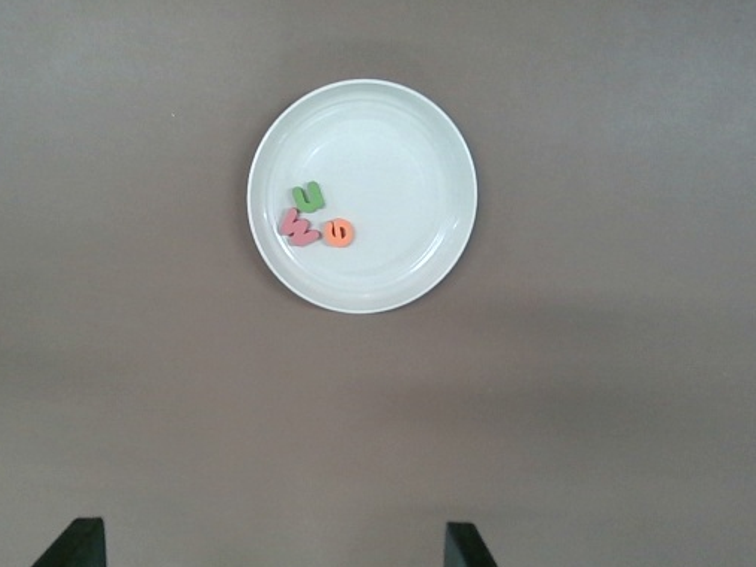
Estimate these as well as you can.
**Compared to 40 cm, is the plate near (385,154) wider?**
nope

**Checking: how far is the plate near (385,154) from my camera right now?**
about 50.5 cm

